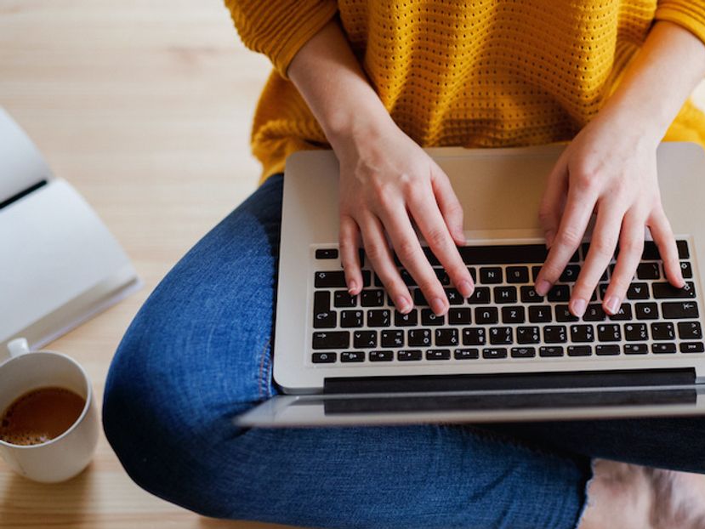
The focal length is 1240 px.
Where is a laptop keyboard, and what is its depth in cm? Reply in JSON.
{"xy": [503, 313], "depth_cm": 84.3}
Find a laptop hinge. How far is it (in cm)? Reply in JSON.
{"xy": [512, 380], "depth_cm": 82.4}
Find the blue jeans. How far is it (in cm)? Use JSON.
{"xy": [483, 464], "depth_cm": 93.0}
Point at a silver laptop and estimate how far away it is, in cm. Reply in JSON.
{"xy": [506, 315], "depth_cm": 84.2}
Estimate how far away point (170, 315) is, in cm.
84.3
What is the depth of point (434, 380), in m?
0.825
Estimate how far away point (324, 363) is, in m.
0.827
